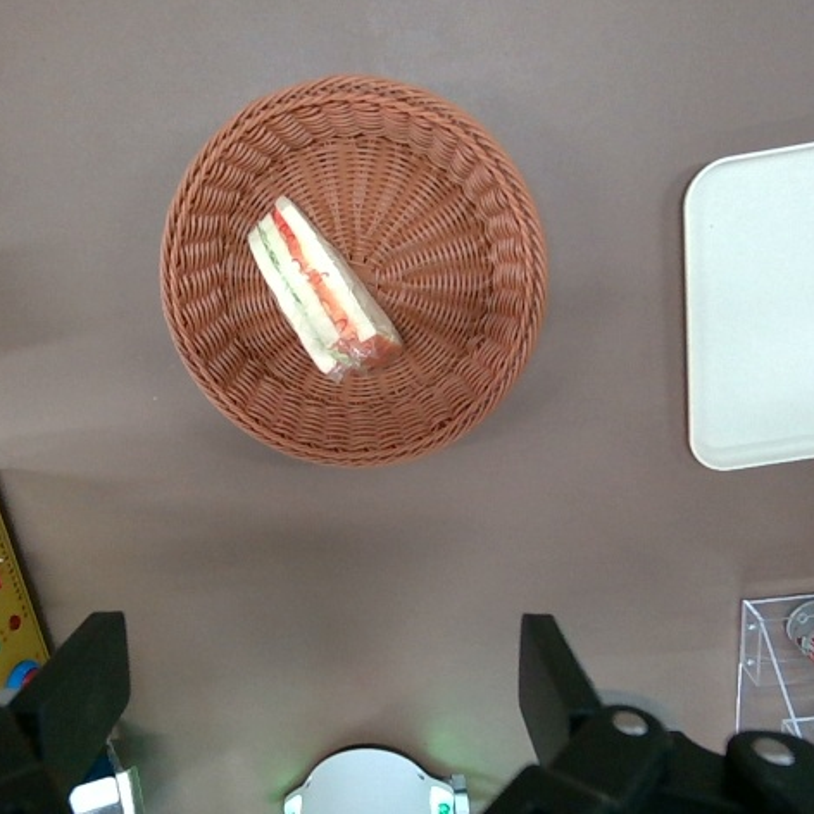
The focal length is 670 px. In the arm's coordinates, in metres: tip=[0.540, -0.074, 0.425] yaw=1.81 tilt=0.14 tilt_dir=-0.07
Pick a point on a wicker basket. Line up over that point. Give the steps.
Wicker basket: at (354, 271)
Going straight down, the gripper lands at: (377, 353)
Gap right in the image ~ -0.019 m
Gap up in the image ~ 0.049 m
Image right, in the arm's axes = (cos(yaw), sin(yaw)) = (cos(1.81), sin(1.81)) = (-0.237, 0.972)
Image up, in the arm's axes = (-sin(yaw), cos(yaw)) = (-0.972, -0.237)
Move = gap right * image right + gap up * image up = -0.019 * (-0.237, 0.972) + 0.049 * (-0.972, -0.237) = (-0.043, -0.030) m
Goal = tip + move = (0.540, -0.074) + (-0.043, -0.030) = (0.497, -0.104) m
Length of the move = sqrt((-0.043)**2 + (-0.030)**2) = 0.052 m
Lined up already (within 0.02 m)? 0.052 >= 0.02, so no
